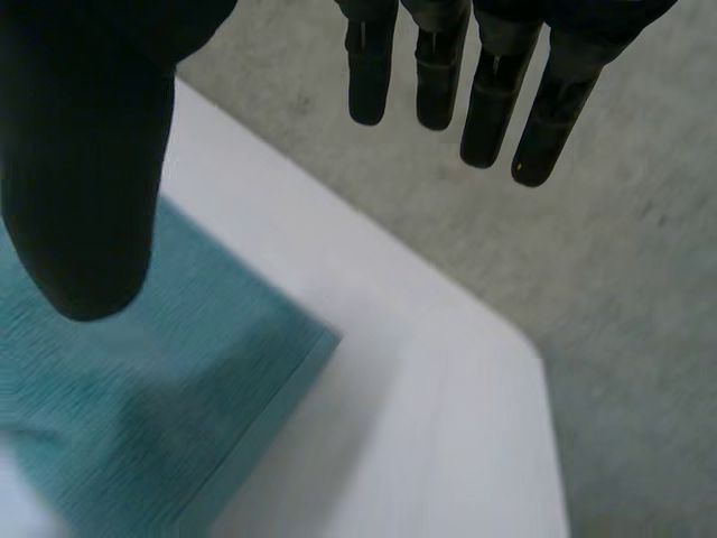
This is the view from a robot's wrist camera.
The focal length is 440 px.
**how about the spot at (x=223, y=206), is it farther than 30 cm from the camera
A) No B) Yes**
B

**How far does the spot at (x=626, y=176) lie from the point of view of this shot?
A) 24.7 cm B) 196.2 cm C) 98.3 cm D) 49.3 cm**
D

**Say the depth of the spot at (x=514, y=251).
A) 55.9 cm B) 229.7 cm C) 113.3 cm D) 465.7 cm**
A

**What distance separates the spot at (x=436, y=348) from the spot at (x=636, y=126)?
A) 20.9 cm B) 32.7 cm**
B

